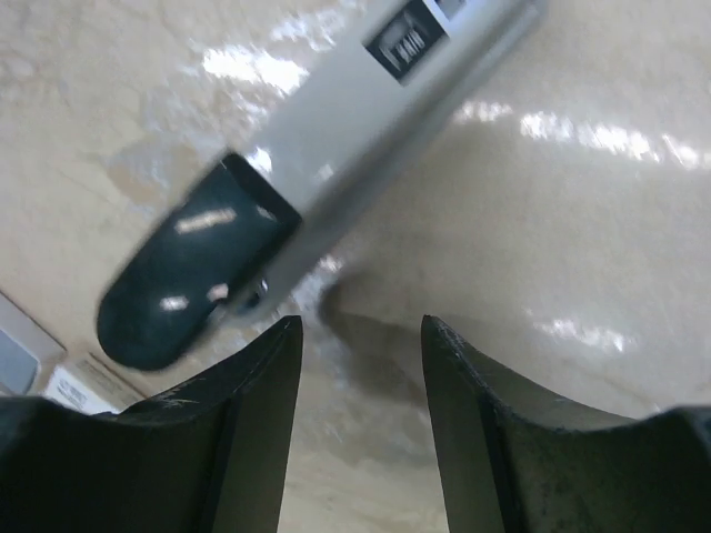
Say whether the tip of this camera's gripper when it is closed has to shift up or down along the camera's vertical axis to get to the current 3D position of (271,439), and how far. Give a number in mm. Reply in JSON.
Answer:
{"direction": "down", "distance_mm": 21}

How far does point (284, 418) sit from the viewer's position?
0.117 m

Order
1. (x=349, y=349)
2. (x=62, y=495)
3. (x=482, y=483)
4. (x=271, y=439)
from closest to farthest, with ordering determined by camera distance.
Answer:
(x=62, y=495), (x=482, y=483), (x=271, y=439), (x=349, y=349)

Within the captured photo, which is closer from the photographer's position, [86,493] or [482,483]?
[86,493]

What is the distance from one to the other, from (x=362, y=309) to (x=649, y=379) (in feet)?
0.323

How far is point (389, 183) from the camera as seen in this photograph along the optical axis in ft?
0.478

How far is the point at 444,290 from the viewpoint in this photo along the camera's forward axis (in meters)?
0.151

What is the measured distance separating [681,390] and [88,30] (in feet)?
0.789

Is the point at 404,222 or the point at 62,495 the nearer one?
the point at 62,495

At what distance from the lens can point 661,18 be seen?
0.118 meters

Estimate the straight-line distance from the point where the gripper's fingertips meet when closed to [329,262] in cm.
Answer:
2.6

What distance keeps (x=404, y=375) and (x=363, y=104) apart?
0.328 ft

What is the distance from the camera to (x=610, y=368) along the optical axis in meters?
0.144

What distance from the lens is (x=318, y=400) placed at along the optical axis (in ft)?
0.569

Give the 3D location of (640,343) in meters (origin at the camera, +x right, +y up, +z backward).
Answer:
(0.090, -0.023, -0.140)

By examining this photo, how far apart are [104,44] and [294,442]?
0.168 m

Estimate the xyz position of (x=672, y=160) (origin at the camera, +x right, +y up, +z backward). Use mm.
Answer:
(90, 33, -126)

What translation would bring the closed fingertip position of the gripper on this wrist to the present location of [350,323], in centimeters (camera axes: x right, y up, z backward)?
(-0.4, -0.1, -1.3)

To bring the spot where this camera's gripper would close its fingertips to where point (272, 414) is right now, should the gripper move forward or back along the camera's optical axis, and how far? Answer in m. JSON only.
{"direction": "back", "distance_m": 0.047}

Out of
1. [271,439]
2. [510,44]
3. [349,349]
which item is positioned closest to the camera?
[271,439]

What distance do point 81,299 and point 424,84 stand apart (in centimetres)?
17.2

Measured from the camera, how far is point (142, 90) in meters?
0.158

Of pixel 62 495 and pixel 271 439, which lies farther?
pixel 271 439

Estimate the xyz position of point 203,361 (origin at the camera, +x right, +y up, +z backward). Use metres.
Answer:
(-0.067, -0.037, -0.182)

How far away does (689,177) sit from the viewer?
0.412ft

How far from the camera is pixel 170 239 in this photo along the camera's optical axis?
0.104 meters

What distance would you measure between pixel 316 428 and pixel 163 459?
0.132m
